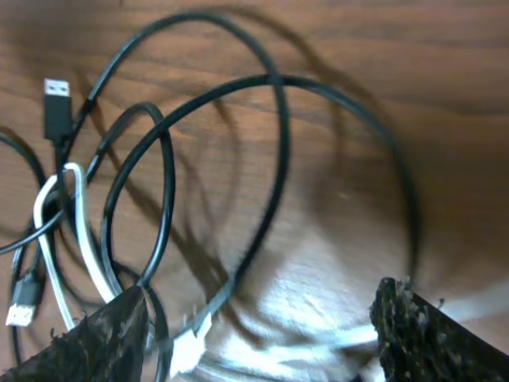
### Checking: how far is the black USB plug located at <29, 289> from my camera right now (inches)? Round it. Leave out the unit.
9

